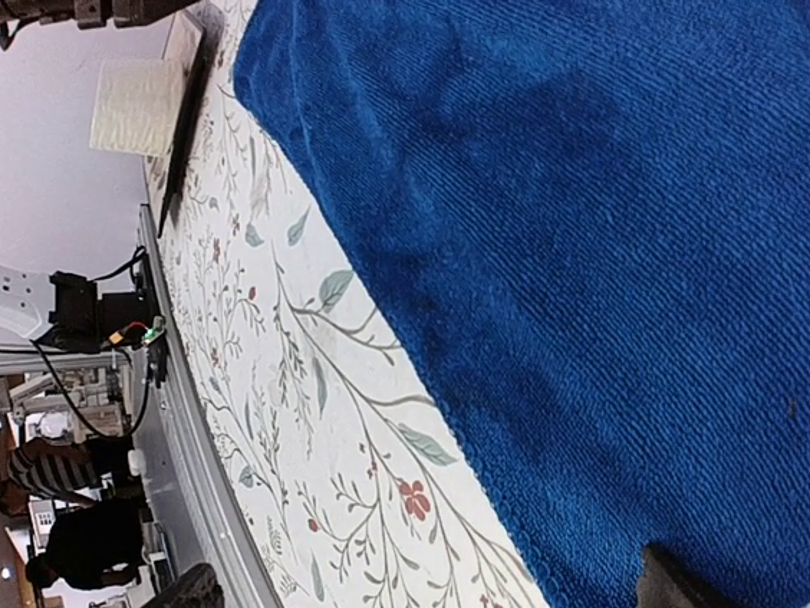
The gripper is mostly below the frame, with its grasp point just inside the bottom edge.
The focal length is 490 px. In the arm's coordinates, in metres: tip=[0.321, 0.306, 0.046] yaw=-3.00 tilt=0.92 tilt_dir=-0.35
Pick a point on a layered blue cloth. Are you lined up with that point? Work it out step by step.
Layered blue cloth: pixel (603, 209)
Spot straight below the gripper: (523, 547)
Offset right in the picture ≈ 0.021 m
Offset up in the picture ≈ 0.078 m
Picture right, in the arm's axes = (cos(yaw), sin(yaw)) = (cos(-3.00), sin(-3.00)) = (-0.990, -0.141)
Picture up, in the arm's axes = (-sin(yaw), cos(yaw)) = (0.141, -0.990)
Move = offset right × picture right + offset up × picture up = 0.021 × (-0.990, -0.141) + 0.078 × (0.141, -0.990) = (-0.010, -0.080) m
Target = tip + move = (0.321, 0.306) + (-0.010, -0.080) = (0.311, 0.226) m
Length of the move = √((-0.010)² + (-0.080)²) = 0.081 m
Lined up (within 0.02 m)? 0.081 ≥ 0.02, so no
